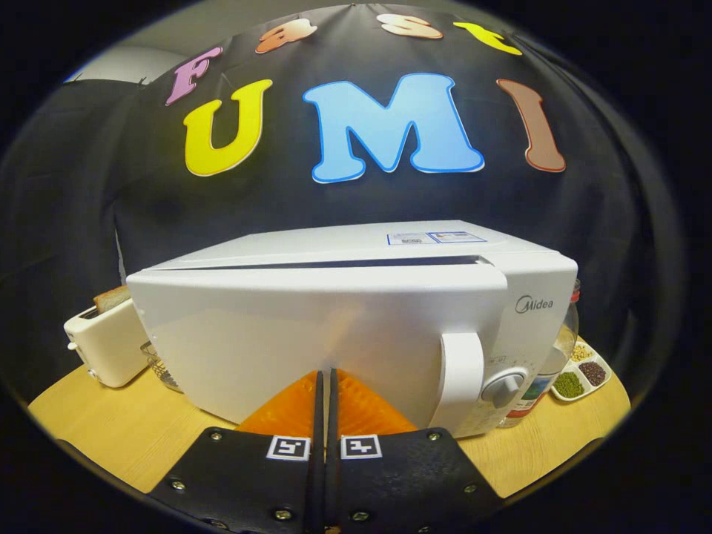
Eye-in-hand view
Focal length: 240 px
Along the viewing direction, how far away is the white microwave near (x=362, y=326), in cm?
Around 12.1 centimetres.
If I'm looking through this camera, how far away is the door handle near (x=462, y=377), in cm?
Around 9.6 centimetres.
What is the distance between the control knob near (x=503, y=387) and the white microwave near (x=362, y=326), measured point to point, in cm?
Around 12.9 centimetres.
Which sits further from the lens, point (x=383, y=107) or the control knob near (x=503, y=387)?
Point (x=383, y=107).
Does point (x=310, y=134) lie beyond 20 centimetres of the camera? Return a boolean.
True
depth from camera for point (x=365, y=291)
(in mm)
Around 114 millimetres.
